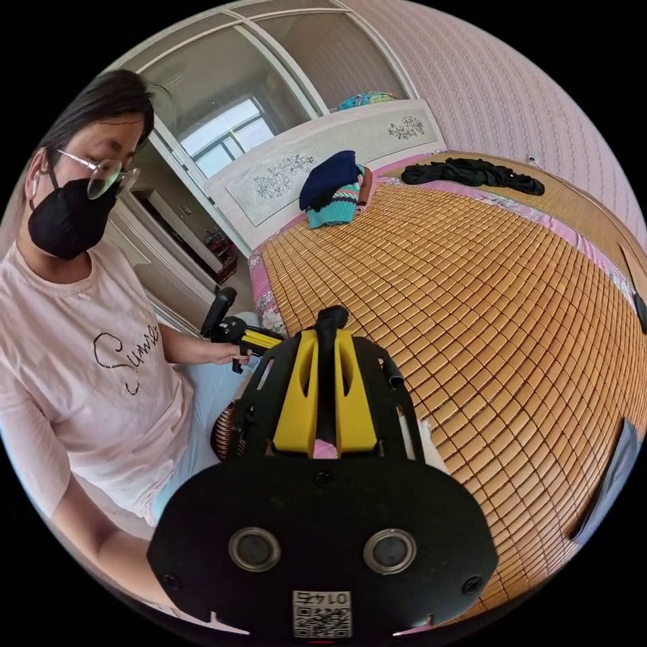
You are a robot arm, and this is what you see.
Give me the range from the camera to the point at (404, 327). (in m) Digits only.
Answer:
0.347
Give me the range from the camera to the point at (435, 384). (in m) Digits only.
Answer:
0.263
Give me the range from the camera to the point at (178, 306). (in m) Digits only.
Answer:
1.791
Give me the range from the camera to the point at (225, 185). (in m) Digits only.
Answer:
0.843
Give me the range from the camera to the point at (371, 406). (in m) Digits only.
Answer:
0.070
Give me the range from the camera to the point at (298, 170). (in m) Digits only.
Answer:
0.904
